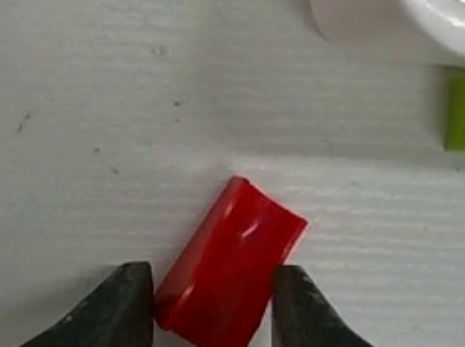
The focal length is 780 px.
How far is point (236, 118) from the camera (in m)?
0.156
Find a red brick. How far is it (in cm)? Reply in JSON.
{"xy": [238, 256], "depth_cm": 14.7}
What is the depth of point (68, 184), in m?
0.148
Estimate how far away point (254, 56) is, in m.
0.156
